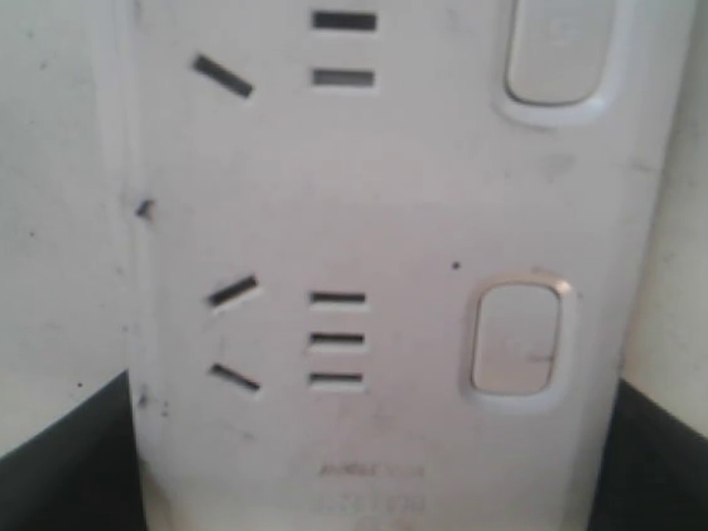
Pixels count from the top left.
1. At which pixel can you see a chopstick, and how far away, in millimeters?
chopstick not found
